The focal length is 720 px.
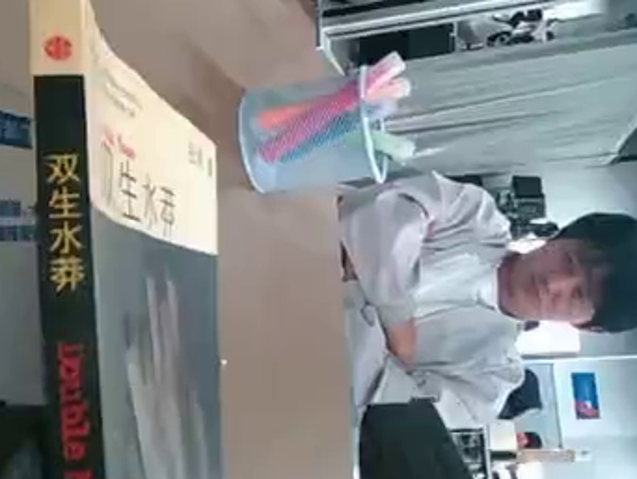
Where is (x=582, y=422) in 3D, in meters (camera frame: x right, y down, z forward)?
(2.181, 1.510, 6.322)

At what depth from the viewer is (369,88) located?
52.0cm

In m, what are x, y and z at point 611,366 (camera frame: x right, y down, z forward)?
(2.437, 1.046, 6.327)

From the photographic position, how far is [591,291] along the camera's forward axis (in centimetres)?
129.2

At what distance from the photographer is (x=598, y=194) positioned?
6678mm

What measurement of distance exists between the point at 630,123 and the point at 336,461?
582.0 cm

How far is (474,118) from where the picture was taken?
19.196ft

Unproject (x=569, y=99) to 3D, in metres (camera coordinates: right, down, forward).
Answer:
(1.866, -1.056, 5.499)

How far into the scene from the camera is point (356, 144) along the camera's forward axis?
1.690 ft

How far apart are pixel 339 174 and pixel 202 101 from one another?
0.127 m

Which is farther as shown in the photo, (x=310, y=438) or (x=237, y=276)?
(x=310, y=438)

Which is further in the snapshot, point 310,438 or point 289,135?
point 310,438

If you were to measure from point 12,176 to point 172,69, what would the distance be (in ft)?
0.791

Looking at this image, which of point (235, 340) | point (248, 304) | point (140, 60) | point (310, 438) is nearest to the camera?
point (140, 60)

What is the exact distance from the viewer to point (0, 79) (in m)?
0.262

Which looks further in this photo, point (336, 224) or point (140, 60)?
point (336, 224)

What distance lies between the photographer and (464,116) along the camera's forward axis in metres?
5.816

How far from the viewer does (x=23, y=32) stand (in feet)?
0.911

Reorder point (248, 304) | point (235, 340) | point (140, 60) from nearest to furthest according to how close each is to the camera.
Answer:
point (140, 60), point (235, 340), point (248, 304)

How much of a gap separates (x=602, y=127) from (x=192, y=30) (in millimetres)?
6044

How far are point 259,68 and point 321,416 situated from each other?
32.8cm

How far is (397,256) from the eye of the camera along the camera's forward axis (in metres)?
1.164

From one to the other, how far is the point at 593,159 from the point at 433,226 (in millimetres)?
5868
